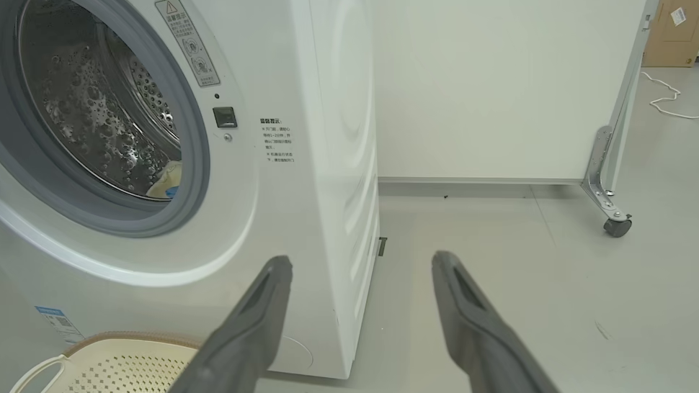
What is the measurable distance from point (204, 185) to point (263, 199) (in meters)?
0.089

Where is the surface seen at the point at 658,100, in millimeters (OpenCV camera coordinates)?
(1486, -466, 1624)

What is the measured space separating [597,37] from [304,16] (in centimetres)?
82.9

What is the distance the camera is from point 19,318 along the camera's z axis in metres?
0.811

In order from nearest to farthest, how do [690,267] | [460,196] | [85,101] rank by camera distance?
[85,101] → [690,267] → [460,196]

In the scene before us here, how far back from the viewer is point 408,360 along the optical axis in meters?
0.631

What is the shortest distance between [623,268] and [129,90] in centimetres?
111.4

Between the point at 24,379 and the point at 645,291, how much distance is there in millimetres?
1134

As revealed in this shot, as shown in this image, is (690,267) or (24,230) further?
(690,267)

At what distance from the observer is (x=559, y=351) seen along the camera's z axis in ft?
2.020

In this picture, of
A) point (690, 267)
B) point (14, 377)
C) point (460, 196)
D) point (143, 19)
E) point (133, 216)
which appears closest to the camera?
point (143, 19)

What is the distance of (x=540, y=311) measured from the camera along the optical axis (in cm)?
69.8

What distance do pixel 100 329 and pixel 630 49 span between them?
1302 mm

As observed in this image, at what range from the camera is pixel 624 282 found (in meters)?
0.741

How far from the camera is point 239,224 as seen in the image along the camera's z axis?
0.456 meters

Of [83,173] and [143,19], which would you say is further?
[83,173]

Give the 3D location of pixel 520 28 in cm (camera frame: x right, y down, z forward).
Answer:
(40.4, -39.7, 83.1)

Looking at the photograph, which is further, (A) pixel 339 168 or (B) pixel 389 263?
(B) pixel 389 263

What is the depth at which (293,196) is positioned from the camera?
0.402 metres

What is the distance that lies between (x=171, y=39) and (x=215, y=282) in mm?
313

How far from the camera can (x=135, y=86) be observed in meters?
0.685

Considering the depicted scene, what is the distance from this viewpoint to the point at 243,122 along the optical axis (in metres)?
0.388

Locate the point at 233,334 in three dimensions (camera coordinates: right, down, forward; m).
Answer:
(-0.026, 0.031, 0.078)
